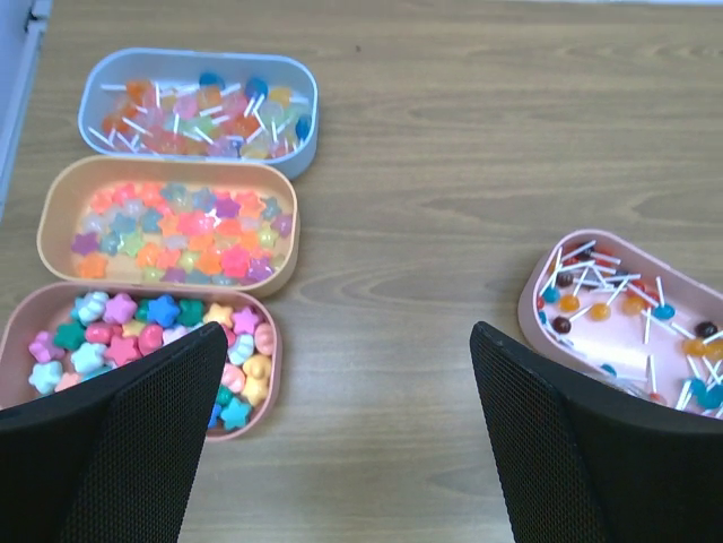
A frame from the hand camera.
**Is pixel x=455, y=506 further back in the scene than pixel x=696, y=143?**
Nope

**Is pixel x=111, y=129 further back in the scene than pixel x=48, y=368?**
Yep

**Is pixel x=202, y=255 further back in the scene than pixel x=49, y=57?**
Nope

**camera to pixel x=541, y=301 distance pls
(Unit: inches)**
14

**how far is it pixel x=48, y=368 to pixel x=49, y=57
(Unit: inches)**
12

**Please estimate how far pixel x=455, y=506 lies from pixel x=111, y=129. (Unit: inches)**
16

